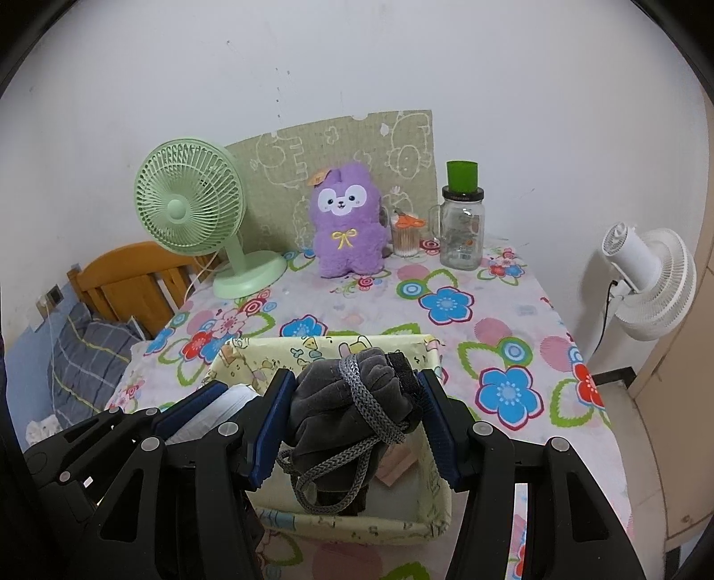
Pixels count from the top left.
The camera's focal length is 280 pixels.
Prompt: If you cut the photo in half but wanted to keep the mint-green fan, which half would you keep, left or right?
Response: Left.

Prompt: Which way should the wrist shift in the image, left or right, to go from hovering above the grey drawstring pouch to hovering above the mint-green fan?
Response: Left.

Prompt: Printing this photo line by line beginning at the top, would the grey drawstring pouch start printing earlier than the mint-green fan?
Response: No.

